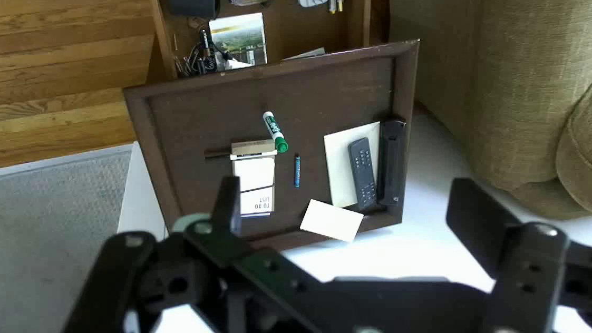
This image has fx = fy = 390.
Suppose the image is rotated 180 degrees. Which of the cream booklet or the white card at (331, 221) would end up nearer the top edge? The white card.
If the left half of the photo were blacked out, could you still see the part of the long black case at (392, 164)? Yes.
